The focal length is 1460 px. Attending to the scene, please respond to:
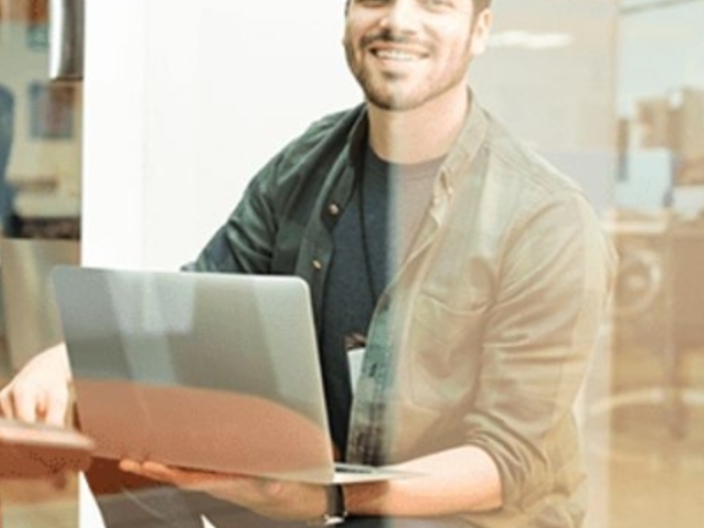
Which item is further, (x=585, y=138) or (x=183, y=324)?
(x=585, y=138)

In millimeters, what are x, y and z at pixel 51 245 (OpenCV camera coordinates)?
(-164, -10, 791)

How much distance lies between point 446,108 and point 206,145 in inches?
15.8

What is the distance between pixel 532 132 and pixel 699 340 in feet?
7.31

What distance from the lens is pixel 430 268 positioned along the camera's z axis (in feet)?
4.29

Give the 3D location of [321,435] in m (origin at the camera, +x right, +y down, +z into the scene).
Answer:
(-0.02, 0.12, 1.05)

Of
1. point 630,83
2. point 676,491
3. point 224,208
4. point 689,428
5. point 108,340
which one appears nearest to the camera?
point 108,340

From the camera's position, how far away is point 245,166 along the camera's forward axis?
107cm

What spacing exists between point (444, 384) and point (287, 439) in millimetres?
293

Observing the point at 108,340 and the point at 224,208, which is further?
the point at 224,208

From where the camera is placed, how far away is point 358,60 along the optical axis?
1.16m

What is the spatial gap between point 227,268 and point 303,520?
205 millimetres

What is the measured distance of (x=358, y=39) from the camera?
3.81 feet

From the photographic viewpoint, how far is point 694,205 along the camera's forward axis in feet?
16.0

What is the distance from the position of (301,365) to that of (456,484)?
270 mm

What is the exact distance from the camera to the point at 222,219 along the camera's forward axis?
41.4 inches

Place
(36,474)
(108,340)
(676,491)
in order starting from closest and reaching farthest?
(36,474)
(108,340)
(676,491)

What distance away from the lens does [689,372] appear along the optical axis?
14.0ft

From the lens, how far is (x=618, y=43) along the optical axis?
13.1 ft

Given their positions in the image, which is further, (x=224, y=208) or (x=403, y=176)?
(x=403, y=176)

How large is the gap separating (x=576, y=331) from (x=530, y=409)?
0.51 ft

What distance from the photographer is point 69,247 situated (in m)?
0.83

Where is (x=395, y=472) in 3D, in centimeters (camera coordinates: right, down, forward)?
(4, 17, 121)
